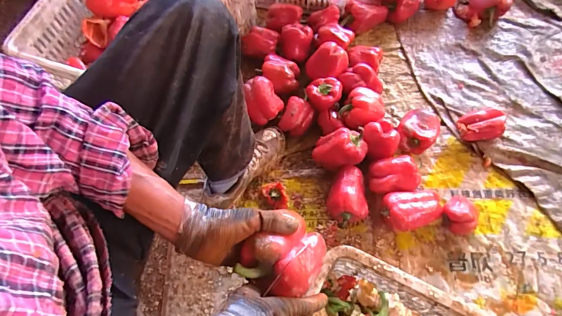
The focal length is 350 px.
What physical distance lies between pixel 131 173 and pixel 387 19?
37.07 inches

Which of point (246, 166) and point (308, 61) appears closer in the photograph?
point (246, 166)

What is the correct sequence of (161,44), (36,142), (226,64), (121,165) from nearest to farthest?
(36,142)
(121,165)
(161,44)
(226,64)

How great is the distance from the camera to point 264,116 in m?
0.892

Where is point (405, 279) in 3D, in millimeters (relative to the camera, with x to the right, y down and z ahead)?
(173, 170, 488)

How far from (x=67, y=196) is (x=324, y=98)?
624mm

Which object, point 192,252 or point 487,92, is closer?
point 192,252

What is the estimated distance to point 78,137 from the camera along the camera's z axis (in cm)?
36.7

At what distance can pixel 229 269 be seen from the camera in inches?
30.49

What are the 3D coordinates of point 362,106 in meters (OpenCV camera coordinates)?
(0.192, -0.121, 0.827)

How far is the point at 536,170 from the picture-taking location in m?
0.836

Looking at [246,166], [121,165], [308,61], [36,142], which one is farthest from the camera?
[308,61]

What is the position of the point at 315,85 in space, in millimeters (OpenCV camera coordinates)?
(87, -182, 874)

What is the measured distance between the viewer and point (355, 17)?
995 millimetres

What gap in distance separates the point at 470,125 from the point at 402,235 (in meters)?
0.319

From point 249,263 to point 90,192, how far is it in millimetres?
199

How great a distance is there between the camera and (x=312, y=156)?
84.2cm

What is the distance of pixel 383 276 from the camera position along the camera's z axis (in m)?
0.502

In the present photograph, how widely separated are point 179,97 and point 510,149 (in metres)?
0.815

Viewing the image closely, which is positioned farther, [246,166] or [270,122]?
[270,122]

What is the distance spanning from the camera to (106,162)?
1.210 feet

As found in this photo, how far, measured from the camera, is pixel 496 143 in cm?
86.5

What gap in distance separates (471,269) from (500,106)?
1.432ft
